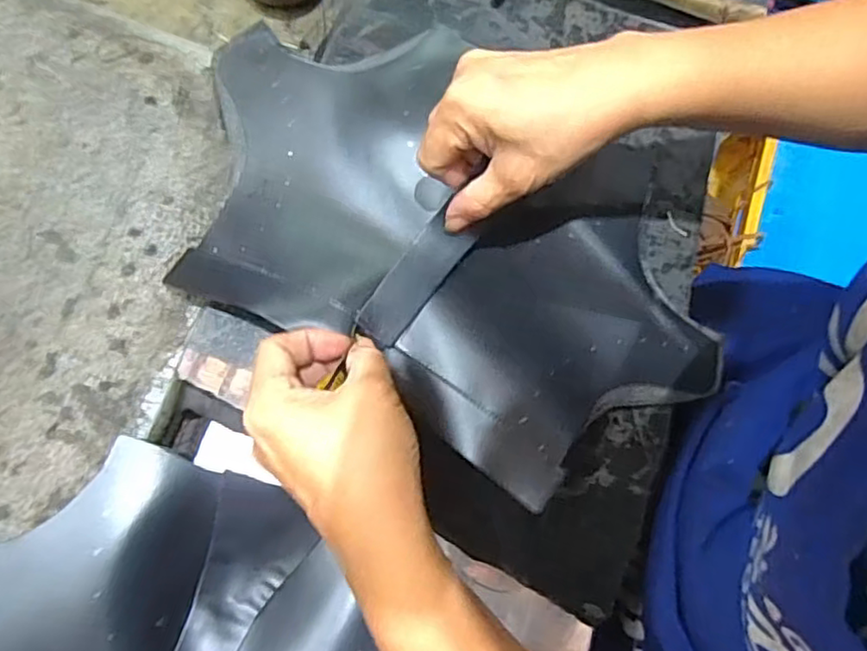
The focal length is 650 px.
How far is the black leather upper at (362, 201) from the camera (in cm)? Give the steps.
Edge pixels: (215, 64), (717, 379)
Real span ~ 33.6 cm
Span in pixels = sqrt((717 - 215)**2 + (379 - 64)**2) = 593 px
Distance = focal length * real span / span in pixels = 650 * 33.6 / 593 = 36.8 cm
